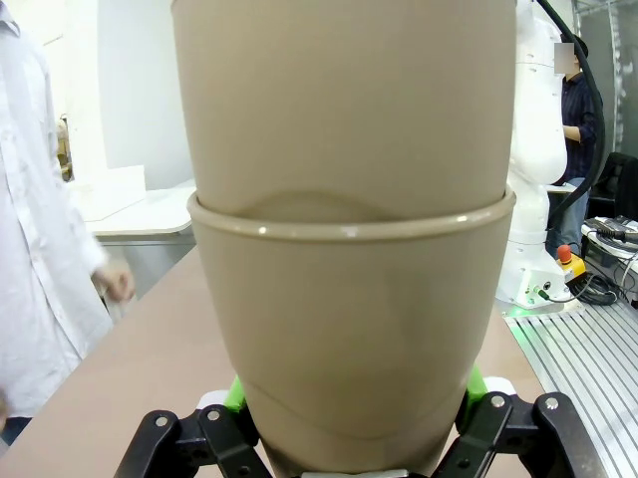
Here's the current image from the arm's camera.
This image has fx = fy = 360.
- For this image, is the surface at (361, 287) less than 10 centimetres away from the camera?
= yes
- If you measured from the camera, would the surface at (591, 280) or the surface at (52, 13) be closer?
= surface at (591, 280)
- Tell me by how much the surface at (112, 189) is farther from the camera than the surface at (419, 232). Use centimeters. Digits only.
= 116.7
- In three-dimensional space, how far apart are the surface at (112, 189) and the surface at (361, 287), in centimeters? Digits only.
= 143.0
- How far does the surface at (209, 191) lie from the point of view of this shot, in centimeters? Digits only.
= 6.6
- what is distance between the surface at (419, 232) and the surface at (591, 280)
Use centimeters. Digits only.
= 102.6
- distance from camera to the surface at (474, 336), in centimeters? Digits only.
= 7.7
